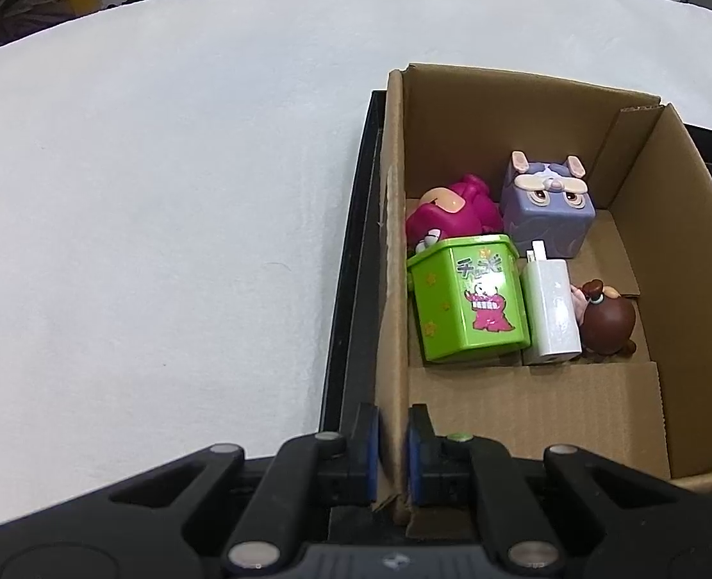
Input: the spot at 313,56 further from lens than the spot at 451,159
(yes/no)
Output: yes
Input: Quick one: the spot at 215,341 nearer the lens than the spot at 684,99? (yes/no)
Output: yes
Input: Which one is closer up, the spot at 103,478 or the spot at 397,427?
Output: the spot at 397,427
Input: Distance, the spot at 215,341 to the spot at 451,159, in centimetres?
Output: 17.0 centimeters
